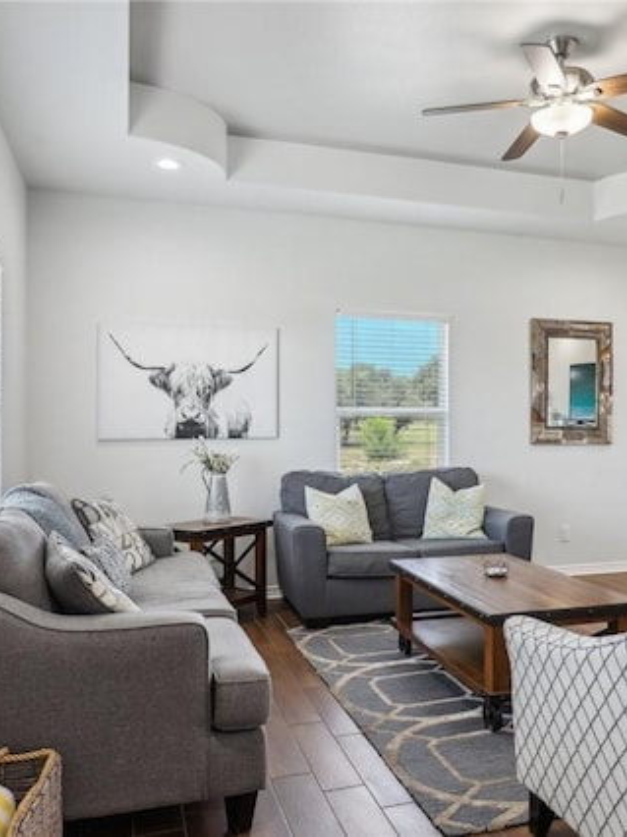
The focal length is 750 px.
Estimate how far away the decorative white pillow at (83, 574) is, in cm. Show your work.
Endpoints: (48, 534), (125, 613)
True size ~ 33.1 cm
Apparent size = sqrt((125 - 48)**2 + (613 - 534)**2) = 110 px
Depth = focal length * true size / apparent size = 750 * 33.1 / 110 = 225.7 cm
